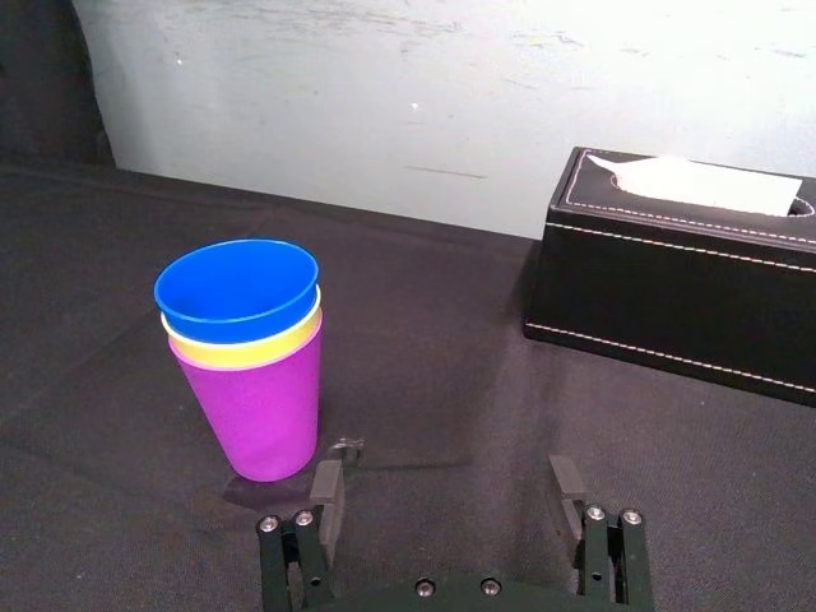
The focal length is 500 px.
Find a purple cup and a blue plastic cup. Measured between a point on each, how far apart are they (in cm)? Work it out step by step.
Purple cup: pixel (262, 407), depth ≈ 20.6 cm
Blue plastic cup: pixel (231, 292), depth ≈ 22.6 cm
Difference across the image ≈ 5.2 cm
Depth difference = 22.6 - 20.6 = 2.0 cm
Straight-line distance = √(difference across the image² + depth difference²) = √(5.2² + 2.0²) = 5.6 cm
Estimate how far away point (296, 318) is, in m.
0.19
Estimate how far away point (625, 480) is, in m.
0.25
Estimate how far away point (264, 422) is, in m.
0.21
